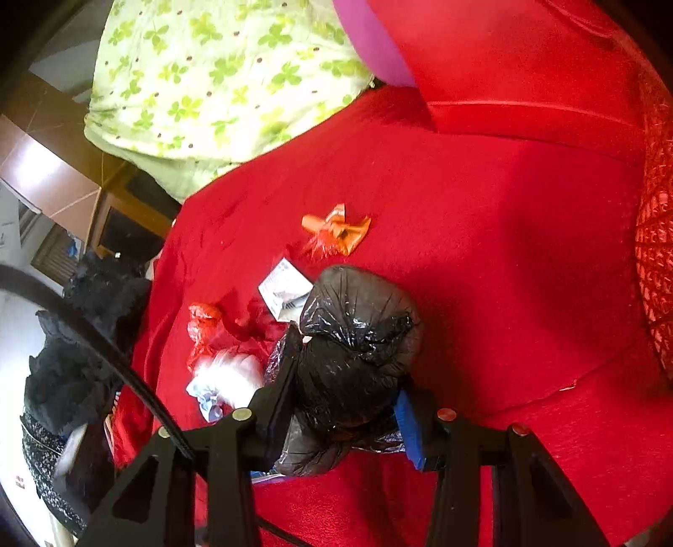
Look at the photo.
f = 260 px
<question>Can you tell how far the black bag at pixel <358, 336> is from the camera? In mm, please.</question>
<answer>approximately 95 mm</answer>
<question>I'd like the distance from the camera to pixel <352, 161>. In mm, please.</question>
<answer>approximately 311 mm</answer>
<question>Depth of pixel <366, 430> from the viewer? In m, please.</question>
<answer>approximately 0.099 m</answer>
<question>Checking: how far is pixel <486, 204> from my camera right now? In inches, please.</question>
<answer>approximately 6.8 in</answer>
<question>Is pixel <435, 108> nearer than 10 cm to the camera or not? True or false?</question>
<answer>false</answer>
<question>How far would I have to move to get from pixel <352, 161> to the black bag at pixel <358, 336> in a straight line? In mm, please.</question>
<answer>approximately 290 mm</answer>
